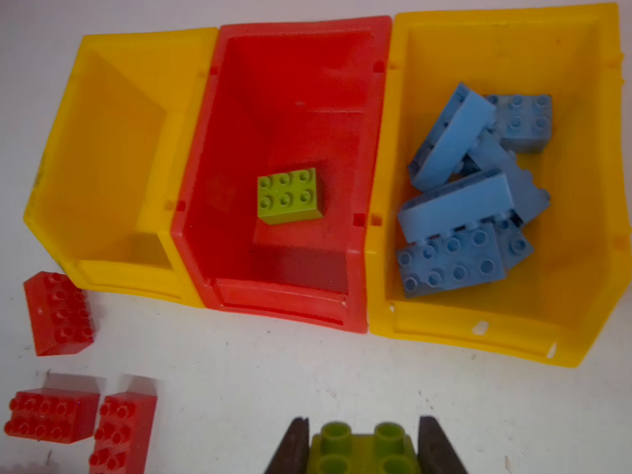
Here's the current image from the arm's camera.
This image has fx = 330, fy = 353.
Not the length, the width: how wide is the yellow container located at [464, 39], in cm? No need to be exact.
12 centimeters

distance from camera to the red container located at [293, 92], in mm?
261 millimeters

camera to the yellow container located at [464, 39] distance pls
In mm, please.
195 millimeters

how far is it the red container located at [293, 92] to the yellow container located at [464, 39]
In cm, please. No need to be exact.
13 centimeters

